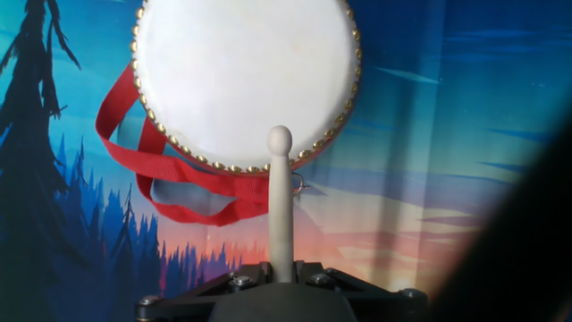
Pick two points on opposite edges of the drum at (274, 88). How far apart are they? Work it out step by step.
True size ≈ 16.0 cm
Edges: (137, 88), (357, 88)
Size in pixels = 357 − 137 = 220 px
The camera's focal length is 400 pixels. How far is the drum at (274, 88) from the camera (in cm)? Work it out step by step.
Distance = focal length × true size / size in pixels = 400 × 16.0 / 220 = 29.1 cm
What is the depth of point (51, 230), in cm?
40.5
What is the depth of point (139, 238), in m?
0.408
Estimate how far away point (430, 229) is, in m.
0.416
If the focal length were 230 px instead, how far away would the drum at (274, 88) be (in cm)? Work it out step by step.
Distance = focal length × true size / size in pixels = 230 × 16.0 / 220 = 16.7 cm
